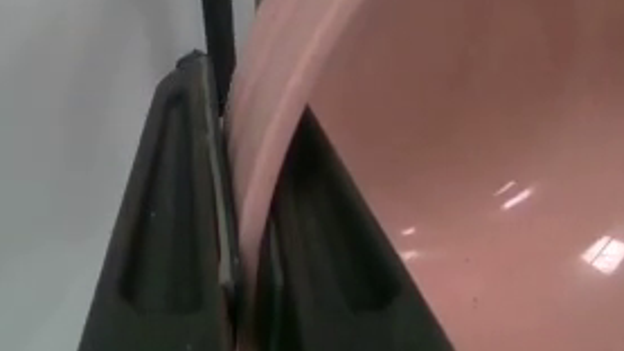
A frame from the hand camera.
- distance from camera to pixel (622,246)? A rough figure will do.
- About 18 cm
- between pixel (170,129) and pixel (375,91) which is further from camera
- Pixel (375,91)
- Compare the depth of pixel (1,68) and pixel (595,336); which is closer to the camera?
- Pixel (595,336)
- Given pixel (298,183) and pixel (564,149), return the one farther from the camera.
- Pixel (564,149)
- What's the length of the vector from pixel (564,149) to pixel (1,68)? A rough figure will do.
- About 15 cm
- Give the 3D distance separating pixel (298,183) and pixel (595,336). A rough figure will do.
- About 11 cm
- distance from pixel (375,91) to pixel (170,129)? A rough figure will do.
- About 6 cm
